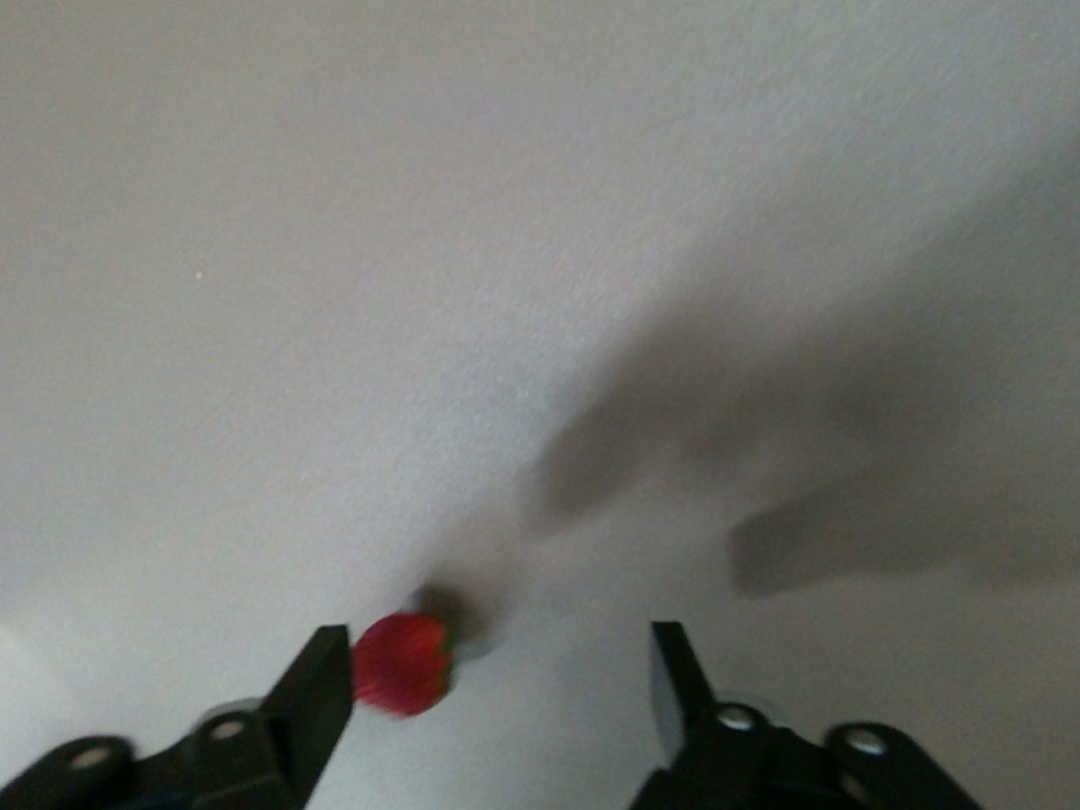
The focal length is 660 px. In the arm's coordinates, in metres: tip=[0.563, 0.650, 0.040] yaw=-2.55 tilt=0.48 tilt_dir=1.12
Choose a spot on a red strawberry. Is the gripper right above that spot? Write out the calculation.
Red strawberry: at (402, 658)
Where the gripper would land: (552, 574)
Offset right in the picture ≈ -0.033 m
Offset up in the picture ≈ -0.017 m
Picture right, in the arm's axes = (cos(yaw), sin(yaw)) = (cos(-2.55), sin(-2.55)) = (-0.830, -0.558)
Picture up, in the arm's axes = (-sin(yaw), cos(yaw)) = (0.558, -0.830)
Move = offset right * picture right + offset up * picture up = -0.033 * (-0.830, -0.558) + (-0.017) * (0.558, -0.830) = (0.018, 0.033) m
Goal = tip + move = (0.563, 0.650) + (0.018, 0.033) = (0.581, 0.683) m
Distance to move = sqrt(0.018^2 + 0.033^2) = 0.038 m
Lined up (within 0.02 m)? 0.038 >= 0.02, so no
